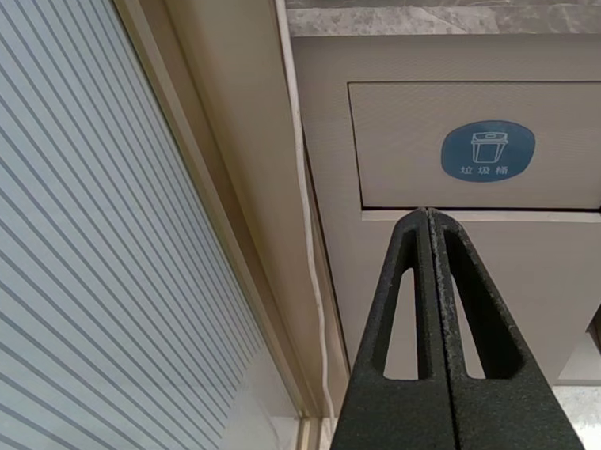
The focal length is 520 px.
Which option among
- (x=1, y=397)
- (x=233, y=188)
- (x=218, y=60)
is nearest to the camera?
(x=1, y=397)

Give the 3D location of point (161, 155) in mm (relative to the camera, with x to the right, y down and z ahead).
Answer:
(-104, -53, 421)

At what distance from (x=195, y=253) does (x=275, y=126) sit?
13.5cm

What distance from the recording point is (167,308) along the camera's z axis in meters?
0.44

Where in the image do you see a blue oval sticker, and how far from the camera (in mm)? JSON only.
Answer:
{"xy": [488, 151], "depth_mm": 547}

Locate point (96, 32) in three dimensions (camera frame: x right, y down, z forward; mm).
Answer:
(-120, -116, 339)

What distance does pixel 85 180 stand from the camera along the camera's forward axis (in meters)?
0.33

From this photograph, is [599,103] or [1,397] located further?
[599,103]

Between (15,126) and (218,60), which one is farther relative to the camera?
(218,60)

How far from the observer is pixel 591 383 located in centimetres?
99.1

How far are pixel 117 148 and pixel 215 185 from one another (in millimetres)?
134

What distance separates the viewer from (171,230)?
1.452 feet

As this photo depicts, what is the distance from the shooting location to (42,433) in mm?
306

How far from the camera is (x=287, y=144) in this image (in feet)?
1.63

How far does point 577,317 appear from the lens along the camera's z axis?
0.77m

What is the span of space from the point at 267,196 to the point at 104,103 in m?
0.23

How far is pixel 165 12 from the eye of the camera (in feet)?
1.28

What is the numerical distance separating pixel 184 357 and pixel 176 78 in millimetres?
234
